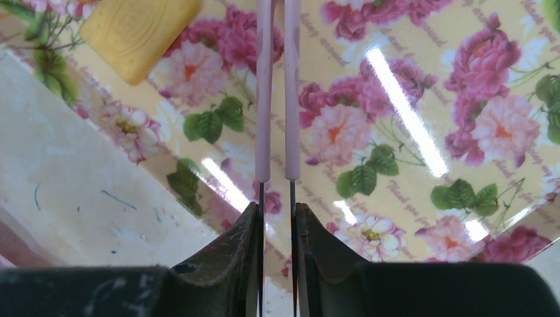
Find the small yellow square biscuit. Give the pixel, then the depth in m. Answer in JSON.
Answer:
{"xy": [140, 31], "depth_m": 0.150}

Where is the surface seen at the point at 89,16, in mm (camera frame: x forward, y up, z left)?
(152, 68, 92)

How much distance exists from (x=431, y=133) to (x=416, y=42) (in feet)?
0.147

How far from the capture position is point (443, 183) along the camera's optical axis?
16.0 centimetres

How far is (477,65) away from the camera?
143mm

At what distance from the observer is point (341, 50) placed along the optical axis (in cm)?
14.8

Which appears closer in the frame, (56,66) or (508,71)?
(508,71)

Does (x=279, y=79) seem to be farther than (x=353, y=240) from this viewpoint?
No

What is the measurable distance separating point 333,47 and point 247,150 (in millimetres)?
68

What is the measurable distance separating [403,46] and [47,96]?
0.194 meters

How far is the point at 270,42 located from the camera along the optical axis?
14.0 cm

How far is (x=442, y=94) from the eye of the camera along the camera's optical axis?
148mm

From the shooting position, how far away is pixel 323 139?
0.527 ft

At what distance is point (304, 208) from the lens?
0.439ft

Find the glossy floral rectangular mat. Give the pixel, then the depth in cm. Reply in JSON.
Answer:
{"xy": [429, 99], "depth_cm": 14.9}

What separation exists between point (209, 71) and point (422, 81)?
10.5 cm

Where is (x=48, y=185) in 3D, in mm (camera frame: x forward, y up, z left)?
(195, -17, 144)

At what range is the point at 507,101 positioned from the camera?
0.146 meters

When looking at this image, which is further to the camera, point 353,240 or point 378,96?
point 353,240
